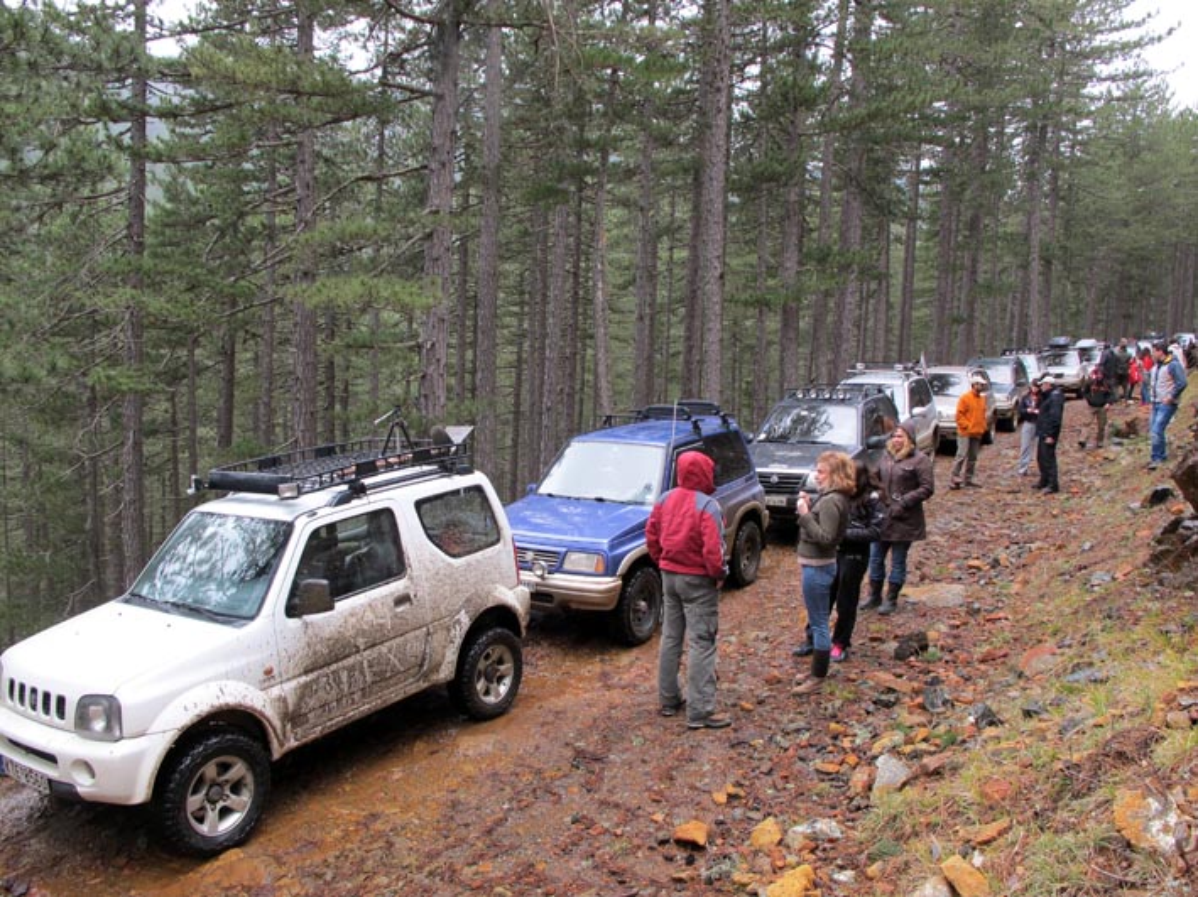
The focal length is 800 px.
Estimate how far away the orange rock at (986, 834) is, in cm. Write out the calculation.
Edges: (966, 842), (1011, 821)
Actual span ≈ 23.6 cm
Span in the image = sqrt((1011 - 966)^2 + (842 - 821)^2) = 50 px
Distance = focal length * actual span / span in the image = 800 * 23.6 / 50 = 377.6 cm
